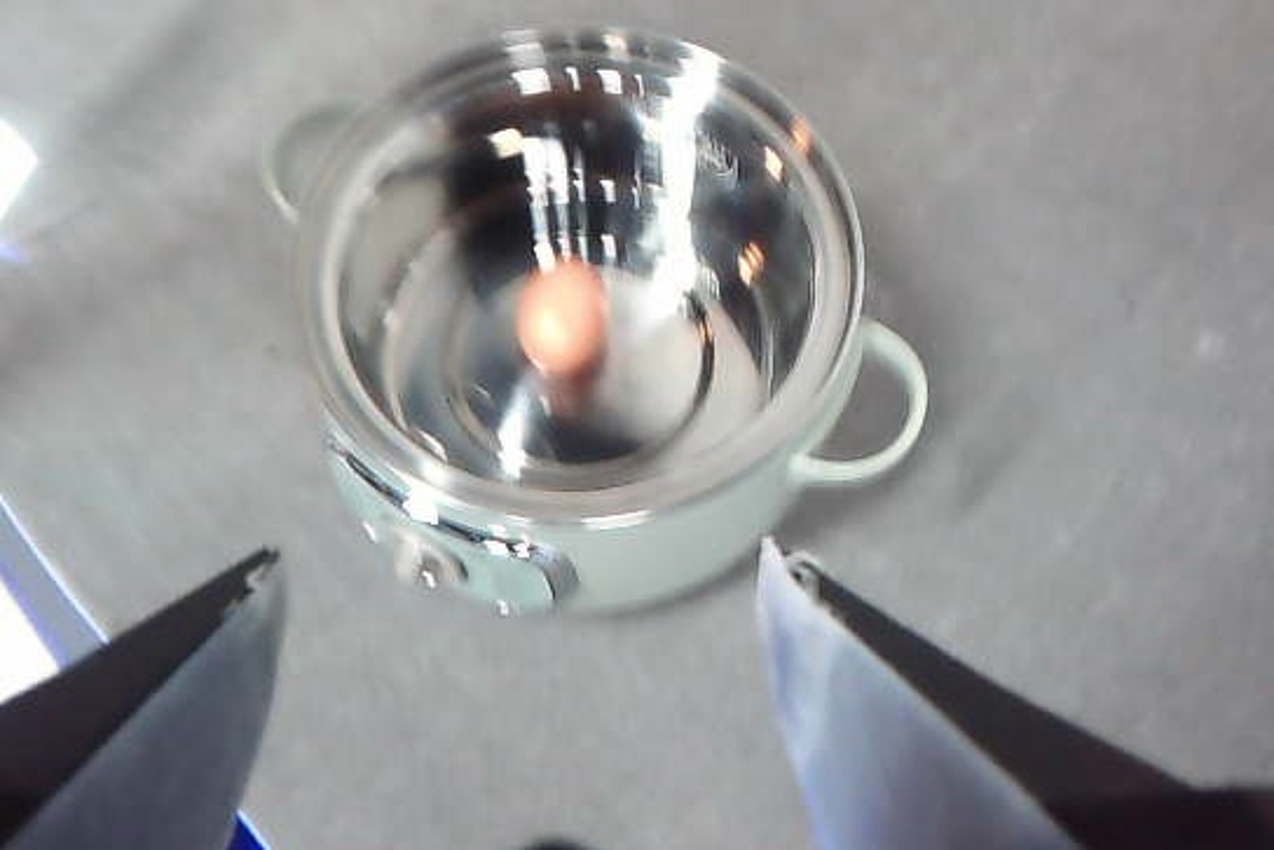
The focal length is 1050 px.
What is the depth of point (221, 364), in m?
0.572
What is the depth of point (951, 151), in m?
0.603
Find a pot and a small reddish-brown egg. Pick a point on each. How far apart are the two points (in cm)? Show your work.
Pot: at (598, 495), depth: about 39.2 cm
Small reddish-brown egg: at (563, 324), depth: about 47.5 cm
Offset in the image plane: about 6.8 cm
Depth offset = 47.5 - 39.2 = 8.3 cm
Straight-line distance = sqrt(offset in the image plane^2 + depth offset^2) = sqrt(6.8^2 + 8.3^2) = 10.7 cm
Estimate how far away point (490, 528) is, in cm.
39.5
